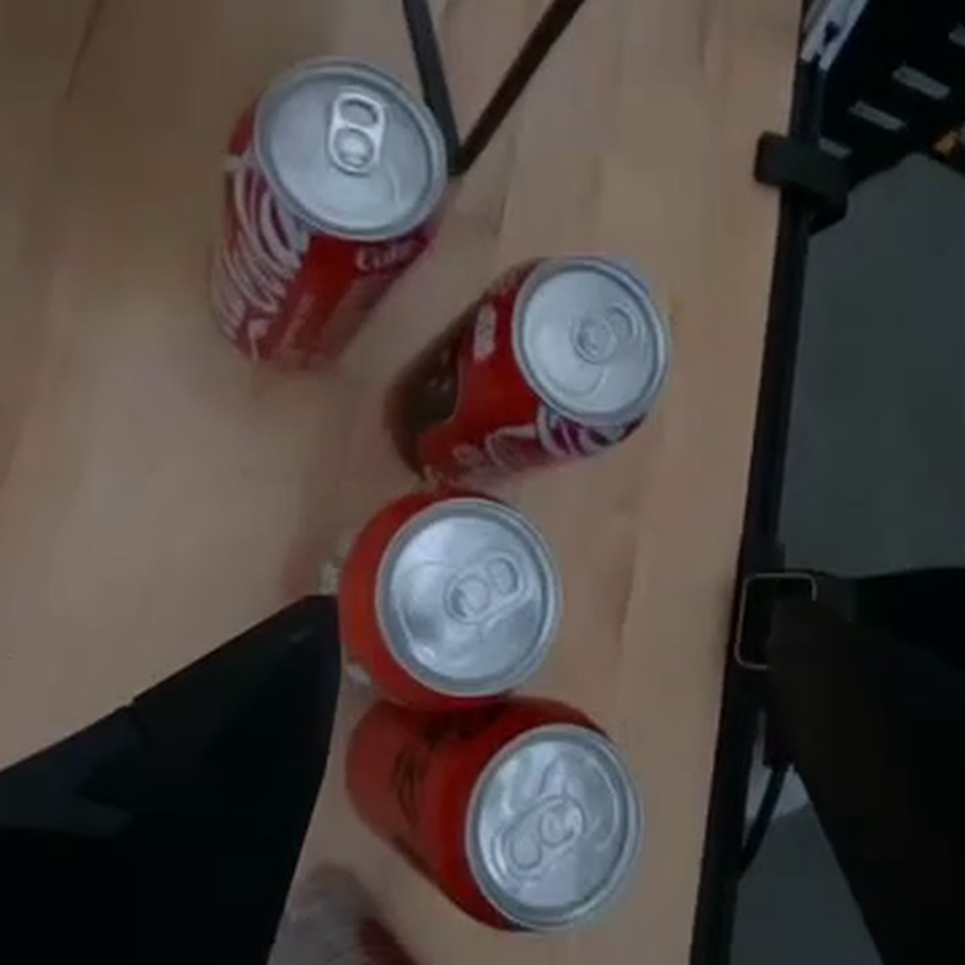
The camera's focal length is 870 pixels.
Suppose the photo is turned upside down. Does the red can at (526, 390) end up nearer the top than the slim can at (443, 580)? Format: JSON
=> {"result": "no"}
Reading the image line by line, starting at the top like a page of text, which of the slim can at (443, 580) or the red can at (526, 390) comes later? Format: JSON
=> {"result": "the slim can"}
